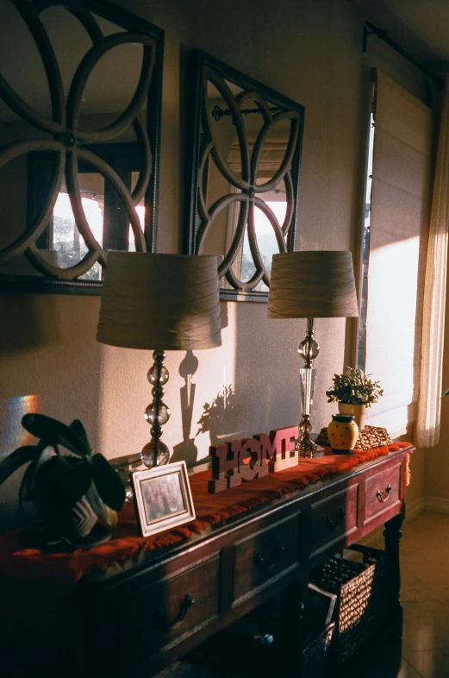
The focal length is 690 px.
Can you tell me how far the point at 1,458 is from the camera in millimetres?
1632

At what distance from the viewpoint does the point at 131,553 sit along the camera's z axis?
57.3 inches

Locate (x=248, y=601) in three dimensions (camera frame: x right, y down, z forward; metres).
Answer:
(0.06, 0.69, 1.80)

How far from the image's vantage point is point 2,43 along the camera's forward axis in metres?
1.55

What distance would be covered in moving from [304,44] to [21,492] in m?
2.20

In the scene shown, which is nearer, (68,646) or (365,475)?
(68,646)

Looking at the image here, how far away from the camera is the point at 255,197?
250 cm

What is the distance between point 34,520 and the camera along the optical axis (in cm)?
165

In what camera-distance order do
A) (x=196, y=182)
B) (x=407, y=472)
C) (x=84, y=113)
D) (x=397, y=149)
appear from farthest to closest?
(x=397, y=149), (x=407, y=472), (x=196, y=182), (x=84, y=113)

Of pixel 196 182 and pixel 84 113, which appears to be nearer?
pixel 84 113

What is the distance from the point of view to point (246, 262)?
250 centimetres

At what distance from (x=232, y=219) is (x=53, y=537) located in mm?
1324

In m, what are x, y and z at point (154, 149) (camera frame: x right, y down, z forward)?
(-0.20, -0.55, 2.00)

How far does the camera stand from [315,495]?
210 centimetres

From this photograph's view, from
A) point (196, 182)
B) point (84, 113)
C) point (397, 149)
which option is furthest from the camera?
point (397, 149)

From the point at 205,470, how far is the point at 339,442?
1.86 feet

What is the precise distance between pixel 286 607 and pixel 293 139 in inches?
67.3

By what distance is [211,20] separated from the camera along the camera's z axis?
226 cm

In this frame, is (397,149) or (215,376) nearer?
(215,376)

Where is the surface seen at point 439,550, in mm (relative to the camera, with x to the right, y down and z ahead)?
(1153, 1132, 3678)

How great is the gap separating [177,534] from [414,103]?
121 inches

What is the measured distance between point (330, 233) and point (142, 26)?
1.41 metres

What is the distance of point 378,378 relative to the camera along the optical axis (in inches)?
141
